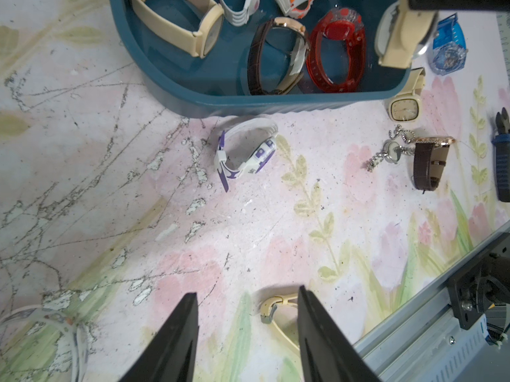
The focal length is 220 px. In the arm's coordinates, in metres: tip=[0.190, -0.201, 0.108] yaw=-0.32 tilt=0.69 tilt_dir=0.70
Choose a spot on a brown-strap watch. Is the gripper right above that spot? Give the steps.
Brown-strap watch: at (282, 22)
Spot straight below the gripper: (202, 257)
Offset right in the picture ~ 0.053 m
Offset up in the picture ~ 0.179 m
Picture right, in the arm's axes = (cos(yaw), sin(yaw)) = (cos(-0.32), sin(-0.32)) = (0.949, -0.315)
Picture up, in the arm's axes = (-sin(yaw), cos(yaw)) = (0.315, 0.949)
Move = offset right * picture right + offset up * picture up = 0.053 * (0.949, -0.315) + 0.179 * (0.315, 0.949) = (0.107, 0.153) m
Goal = tip + move = (0.190, -0.201) + (0.107, 0.153) = (0.297, -0.048) m
Length of the move = sqrt(0.107**2 + 0.153**2) = 0.187 m
Lined up (within 0.02 m)? 0.187 >= 0.02, so no
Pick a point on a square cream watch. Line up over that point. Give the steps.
Square cream watch: at (404, 104)
Spot straight below the gripper: (202, 257)
Offset right in the picture ~ 0.238 m
Offset up in the picture ~ 0.153 m
Picture right, in the arm's axes = (cos(yaw), sin(yaw)) = (cos(-0.32), sin(-0.32)) = (0.949, -0.315)
Picture up, in the arm's axes = (-sin(yaw), cos(yaw)) = (0.315, 0.949)
Move = offset right * picture right + offset up * picture up = 0.238 * (0.949, -0.315) + 0.153 * (0.315, 0.949) = (0.274, 0.070) m
Goal = tip + move = (0.190, -0.201) + (0.274, 0.070) = (0.464, -0.131) m
Length of the move = sqrt(0.274**2 + 0.070**2) = 0.283 m
Lined up to begin with (within 0.02 m)? 0.283 >= 0.02, so no
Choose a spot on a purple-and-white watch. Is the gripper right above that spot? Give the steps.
Purple-and-white watch: at (260, 156)
Spot straight below the gripper: (202, 257)
Offset right in the picture ~ 0.039 m
Offset up in the picture ~ 0.076 m
Picture right, in the arm's axes = (cos(yaw), sin(yaw)) = (cos(-0.32), sin(-0.32)) = (0.949, -0.315)
Picture up, in the arm's axes = (-sin(yaw), cos(yaw)) = (0.315, 0.949)
Move = offset right * picture right + offset up * picture up = 0.039 * (0.949, -0.315) + 0.076 * (0.315, 0.949) = (0.061, 0.060) m
Goal = tip + move = (0.190, -0.201) + (0.061, 0.060) = (0.251, -0.141) m
Length of the move = sqrt(0.061**2 + 0.060**2) = 0.086 m
Lined up (within 0.02 m)? 0.086 >= 0.02, so no
